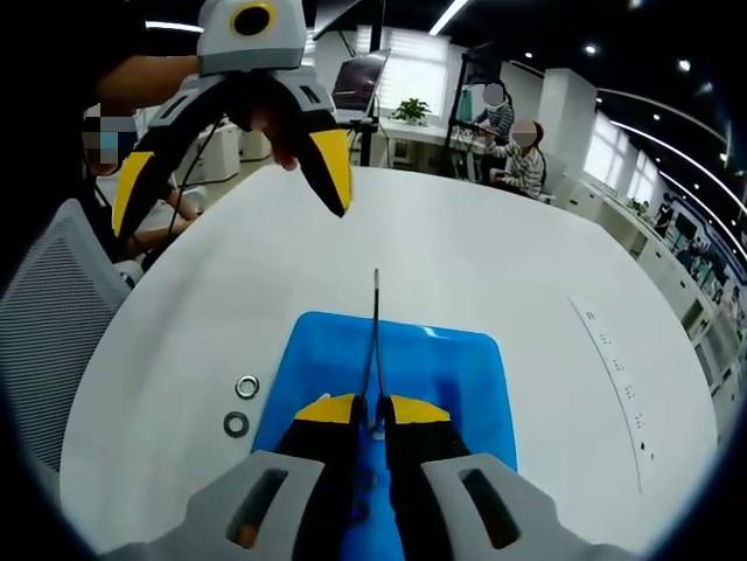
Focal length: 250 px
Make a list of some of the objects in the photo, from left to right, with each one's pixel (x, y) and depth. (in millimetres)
1. computer monitor: [358, 78]; 587 mm
2. green potted plant: [413, 111]; 2373 mm
3. blue plastic tray: [460, 373]; 155 mm
4. gray mesh chair: [554, 170]; 1568 mm

